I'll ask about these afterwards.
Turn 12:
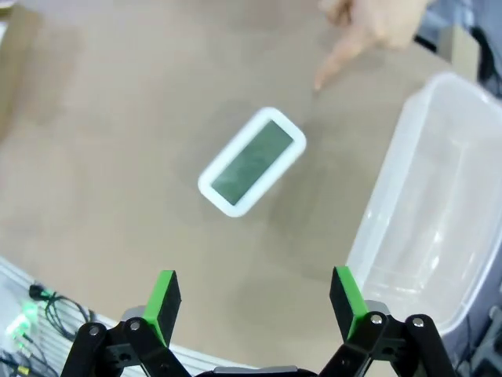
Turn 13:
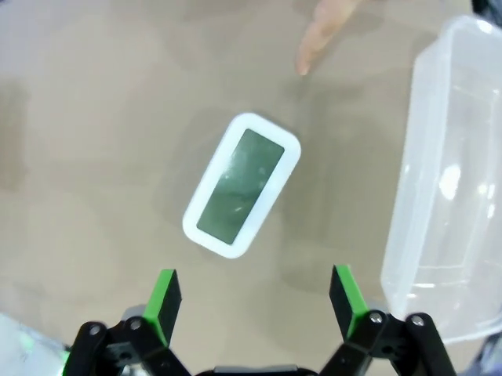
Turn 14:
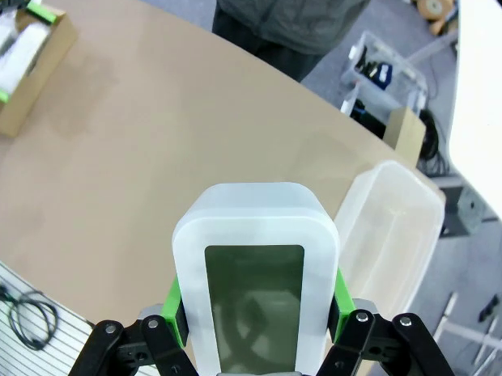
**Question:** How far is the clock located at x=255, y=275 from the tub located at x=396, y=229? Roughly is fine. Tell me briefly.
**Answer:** Around 59 cm, point to point.

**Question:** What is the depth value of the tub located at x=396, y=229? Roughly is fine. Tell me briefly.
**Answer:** 60 cm from the camera.

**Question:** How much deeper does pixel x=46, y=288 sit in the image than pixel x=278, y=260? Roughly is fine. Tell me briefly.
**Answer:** By about 33 cm.

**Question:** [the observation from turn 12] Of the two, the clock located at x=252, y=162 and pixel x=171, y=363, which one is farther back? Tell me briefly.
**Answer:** Probably the clock located at x=252, y=162.

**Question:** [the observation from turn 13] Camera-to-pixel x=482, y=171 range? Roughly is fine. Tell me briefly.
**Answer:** Roughly 29 cm from the viewpoint.

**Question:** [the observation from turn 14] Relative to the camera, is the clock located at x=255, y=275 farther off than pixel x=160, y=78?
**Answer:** nope

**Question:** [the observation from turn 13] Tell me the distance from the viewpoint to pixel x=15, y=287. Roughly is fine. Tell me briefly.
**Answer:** That's 37 cm.

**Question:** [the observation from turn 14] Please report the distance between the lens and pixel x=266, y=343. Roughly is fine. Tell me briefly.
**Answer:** Close to 12 cm.

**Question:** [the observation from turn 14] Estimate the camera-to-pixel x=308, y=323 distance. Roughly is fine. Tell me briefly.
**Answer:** The camera is 11 cm from pixel x=308, y=323.

